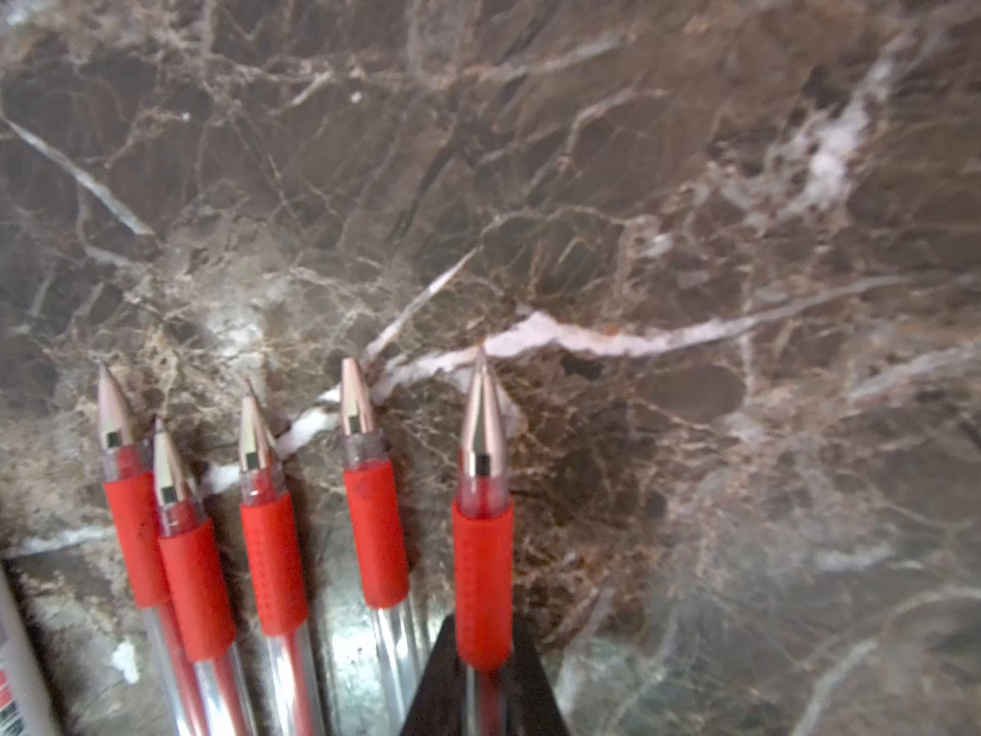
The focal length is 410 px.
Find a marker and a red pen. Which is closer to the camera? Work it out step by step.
Marker: at (0, 665), depth ≈ 10.5 cm
Red pen: at (487, 591), depth ≈ 7.1 cm
Depths: 7.1 < 10.5
Closer to the camera: red pen
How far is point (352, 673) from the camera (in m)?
0.104
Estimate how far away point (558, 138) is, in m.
0.086
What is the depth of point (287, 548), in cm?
9.5
